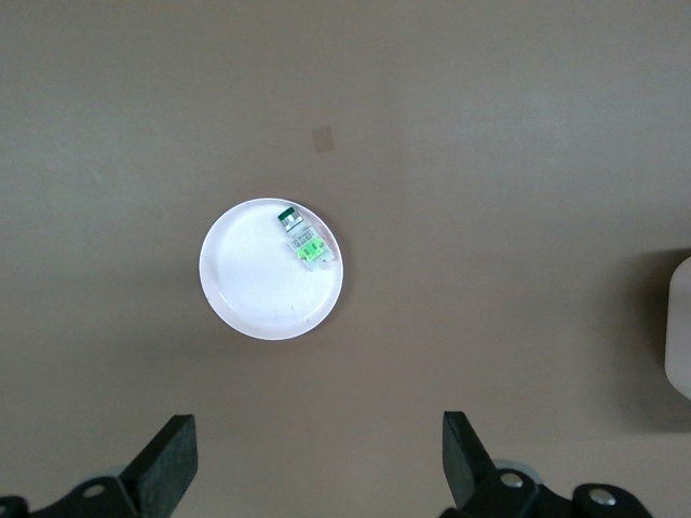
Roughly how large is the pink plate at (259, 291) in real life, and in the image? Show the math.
Physical size: about 18.7 cm
Edges: (220, 218), (322, 320)
Apparent size = sqrt((322 - 220)^2 + (320 - 218)^2) = 144 px
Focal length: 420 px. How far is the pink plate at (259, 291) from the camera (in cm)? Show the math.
Depth = focal length * physical size / apparent size = 420 * 18.7 / 144 = 54.5 cm
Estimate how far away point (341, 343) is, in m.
0.57
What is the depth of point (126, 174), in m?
0.54
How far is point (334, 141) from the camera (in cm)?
52.7
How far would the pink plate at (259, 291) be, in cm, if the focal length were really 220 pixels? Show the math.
Depth = focal length * physical size / apparent size = 220 * 18.7 / 144 = 28.6 cm
